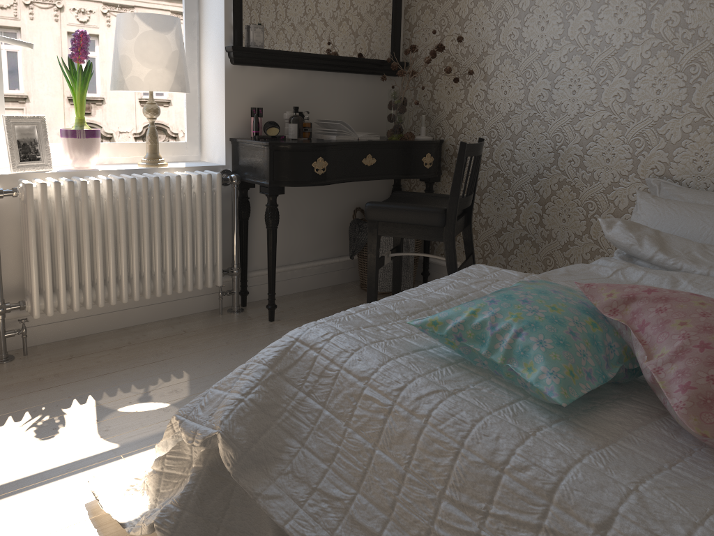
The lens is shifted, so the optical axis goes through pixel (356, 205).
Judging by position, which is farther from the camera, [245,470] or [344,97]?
[344,97]

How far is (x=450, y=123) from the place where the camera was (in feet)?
10.8

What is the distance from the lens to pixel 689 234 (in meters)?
2.06

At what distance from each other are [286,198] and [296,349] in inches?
74.5

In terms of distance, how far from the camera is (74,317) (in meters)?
2.56

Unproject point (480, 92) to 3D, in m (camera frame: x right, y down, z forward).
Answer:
(0.63, -0.58, 3.12)

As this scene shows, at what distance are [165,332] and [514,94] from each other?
1945mm

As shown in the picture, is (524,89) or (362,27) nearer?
(524,89)

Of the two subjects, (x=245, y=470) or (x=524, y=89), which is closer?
(x=245, y=470)

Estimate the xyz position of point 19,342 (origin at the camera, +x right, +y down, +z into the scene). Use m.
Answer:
(-1.34, 0.54, 2.44)

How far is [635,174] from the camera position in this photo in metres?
2.54

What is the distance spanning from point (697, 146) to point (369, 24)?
1.76 meters

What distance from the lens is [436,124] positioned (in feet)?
11.1

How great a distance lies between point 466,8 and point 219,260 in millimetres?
1768

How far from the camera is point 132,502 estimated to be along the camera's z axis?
145cm

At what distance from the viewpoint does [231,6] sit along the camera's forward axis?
2.83 m

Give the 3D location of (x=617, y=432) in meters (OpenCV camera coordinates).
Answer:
(0.39, 0.34, 0.93)

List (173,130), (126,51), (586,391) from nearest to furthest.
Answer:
(586,391), (126,51), (173,130)

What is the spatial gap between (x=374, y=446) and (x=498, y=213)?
2.17m

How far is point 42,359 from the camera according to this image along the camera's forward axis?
7.69ft

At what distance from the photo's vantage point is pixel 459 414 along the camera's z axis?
0.99 metres

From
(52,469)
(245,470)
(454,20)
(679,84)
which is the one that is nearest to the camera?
(245,470)

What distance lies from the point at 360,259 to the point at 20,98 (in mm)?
1780
